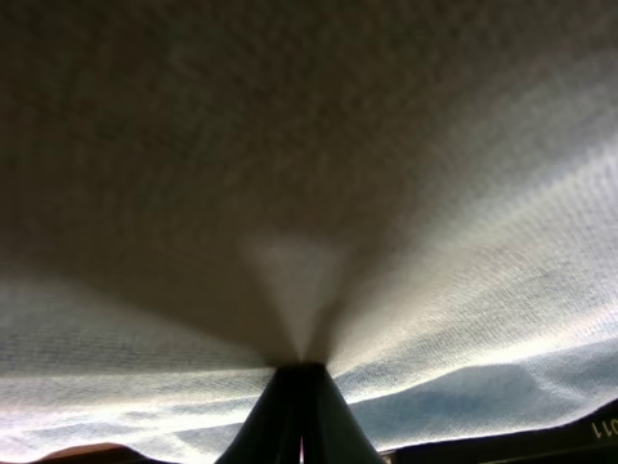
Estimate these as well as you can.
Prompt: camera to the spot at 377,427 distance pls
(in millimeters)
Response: 155

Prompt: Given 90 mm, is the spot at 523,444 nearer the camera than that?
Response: No

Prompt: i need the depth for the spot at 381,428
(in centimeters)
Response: 15.7

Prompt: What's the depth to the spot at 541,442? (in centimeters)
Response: 16.6

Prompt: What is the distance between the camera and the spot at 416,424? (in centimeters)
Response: 15.7

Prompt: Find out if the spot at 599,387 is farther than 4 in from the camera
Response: Yes

